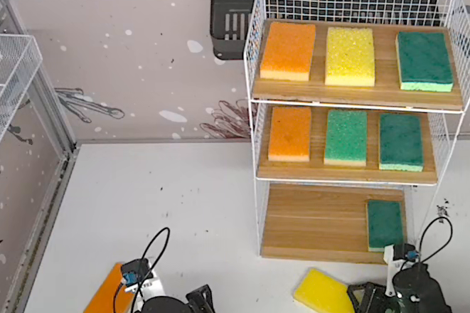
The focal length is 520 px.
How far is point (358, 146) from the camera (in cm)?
85.0
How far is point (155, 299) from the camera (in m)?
0.613
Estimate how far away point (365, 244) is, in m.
1.017
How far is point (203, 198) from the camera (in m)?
1.124
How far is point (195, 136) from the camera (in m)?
1.266
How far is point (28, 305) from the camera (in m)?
0.970
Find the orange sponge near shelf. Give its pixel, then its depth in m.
(289, 137), 0.873 m
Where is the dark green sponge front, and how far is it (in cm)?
(400, 135), 86.1 cm
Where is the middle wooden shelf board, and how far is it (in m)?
(316, 168), 0.858 m
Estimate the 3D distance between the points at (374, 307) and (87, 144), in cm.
79.7
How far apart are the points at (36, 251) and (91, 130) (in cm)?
31.8
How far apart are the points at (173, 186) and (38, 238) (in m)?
0.311
